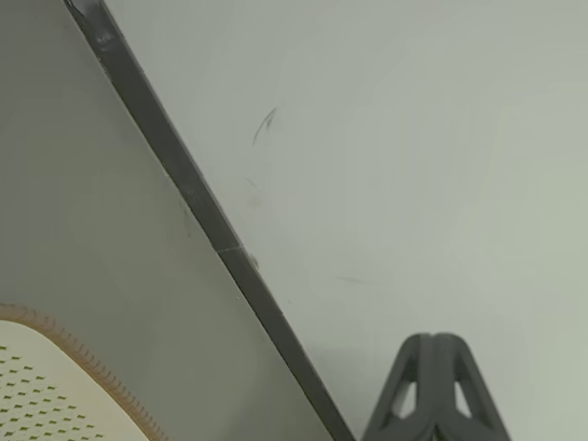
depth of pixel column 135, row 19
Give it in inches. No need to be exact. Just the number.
30

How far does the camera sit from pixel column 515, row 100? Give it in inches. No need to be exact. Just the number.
26

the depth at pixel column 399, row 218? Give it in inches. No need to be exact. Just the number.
31

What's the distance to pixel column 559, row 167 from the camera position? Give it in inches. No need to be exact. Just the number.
27

